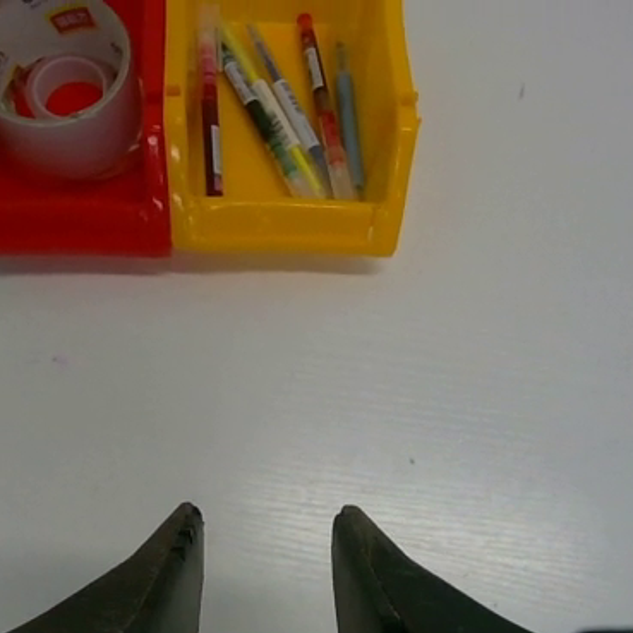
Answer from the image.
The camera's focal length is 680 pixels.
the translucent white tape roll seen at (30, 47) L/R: Left
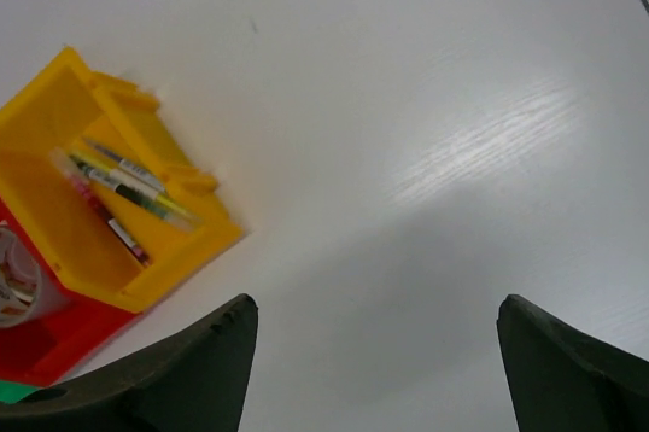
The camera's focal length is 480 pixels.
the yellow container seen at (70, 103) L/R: Left
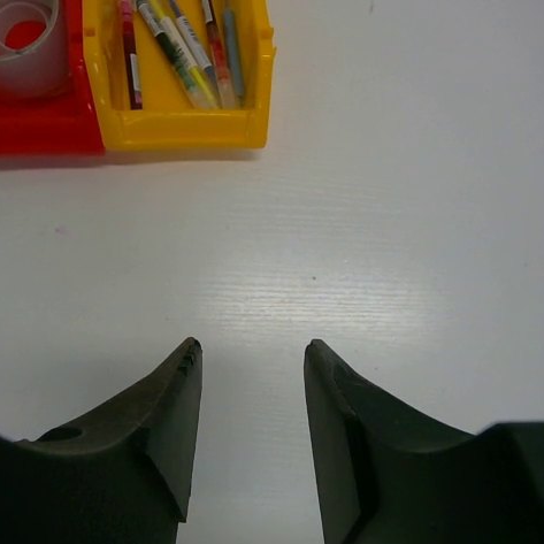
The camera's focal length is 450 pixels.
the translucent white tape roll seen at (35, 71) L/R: Left
